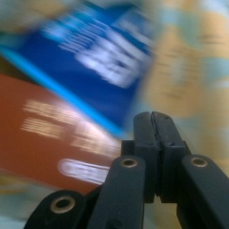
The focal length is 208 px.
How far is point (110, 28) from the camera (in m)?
0.152
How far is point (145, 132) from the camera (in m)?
0.085
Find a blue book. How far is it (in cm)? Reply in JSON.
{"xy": [87, 57], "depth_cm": 14.0}
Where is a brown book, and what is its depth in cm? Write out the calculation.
Position in the image: (11, 129)
Opposite edges: (11, 172), (36, 86)
Span in the image = sqrt((36 - 11)**2 + (172 - 86)**2) = 90 px
Actual span ~ 5.2 cm
Distance = focal length * actual span / span in the image = 208 * 5.2 / 90 = 12.0 cm
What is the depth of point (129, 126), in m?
0.107
